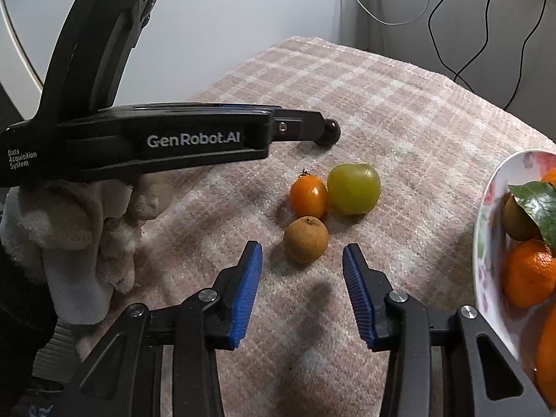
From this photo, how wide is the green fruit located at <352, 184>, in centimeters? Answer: roughly 3.2 cm
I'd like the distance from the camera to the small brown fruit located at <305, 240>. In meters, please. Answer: roughly 0.128 m
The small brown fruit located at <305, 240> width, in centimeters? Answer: roughly 2.5 cm
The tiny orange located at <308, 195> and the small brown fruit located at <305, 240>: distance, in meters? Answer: roughly 0.031 m
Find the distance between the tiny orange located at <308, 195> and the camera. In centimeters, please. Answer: roughly 14.9 cm
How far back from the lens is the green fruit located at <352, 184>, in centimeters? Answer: roughly 14.1 cm
